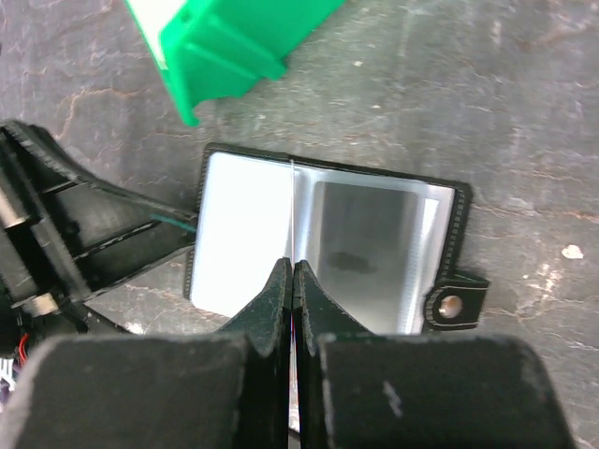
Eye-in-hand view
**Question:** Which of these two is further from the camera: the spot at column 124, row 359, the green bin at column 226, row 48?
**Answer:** the green bin at column 226, row 48

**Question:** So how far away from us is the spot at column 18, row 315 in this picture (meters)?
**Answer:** Depth: 0.328 meters.

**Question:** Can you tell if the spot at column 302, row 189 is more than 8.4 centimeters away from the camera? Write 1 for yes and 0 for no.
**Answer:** 1

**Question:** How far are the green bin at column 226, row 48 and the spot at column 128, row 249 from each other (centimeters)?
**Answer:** Somewhere around 12.5 centimeters.

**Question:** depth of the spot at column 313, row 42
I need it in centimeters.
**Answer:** It's about 20.6 centimeters away.

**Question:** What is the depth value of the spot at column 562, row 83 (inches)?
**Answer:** It's roughly 6.1 inches from the lens.

